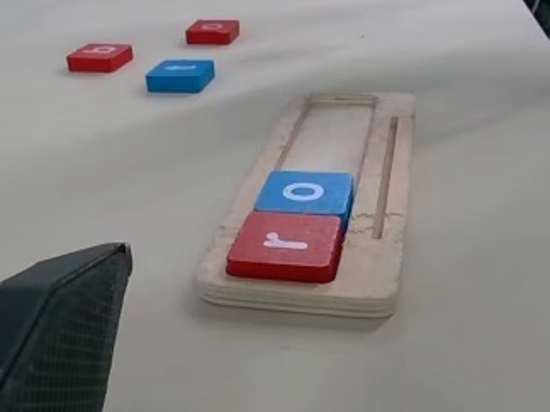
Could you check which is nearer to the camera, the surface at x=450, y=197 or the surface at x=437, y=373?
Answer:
surface at x=437, y=373
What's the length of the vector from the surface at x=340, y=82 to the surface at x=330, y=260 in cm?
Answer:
18.9
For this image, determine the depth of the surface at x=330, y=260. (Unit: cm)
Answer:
18.6
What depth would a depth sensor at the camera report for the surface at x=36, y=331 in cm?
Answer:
6.9
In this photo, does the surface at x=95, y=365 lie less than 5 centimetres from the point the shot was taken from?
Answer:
no
